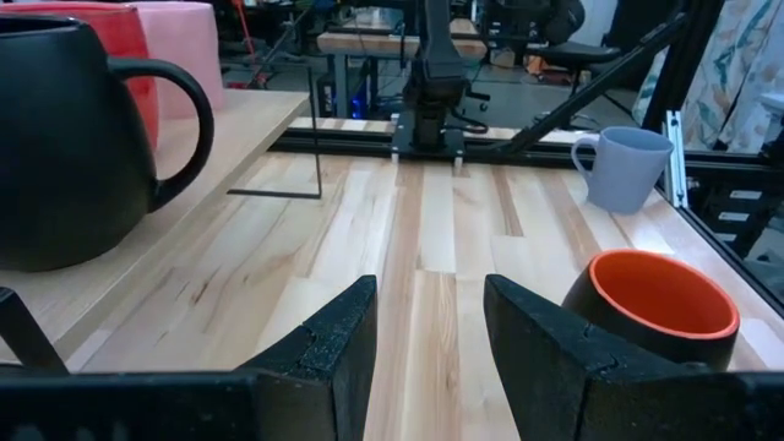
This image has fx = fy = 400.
**Estimate the camera's range to the orange mug @ (655, 308). Tell me briefly.**
That's 294 millimeters.

**What's the left-right and up-down distance between where the gripper is pointing and the orange mug @ (655, 308)? Tell me briefly.**
Slide 184 millimeters right and 104 millimeters down.

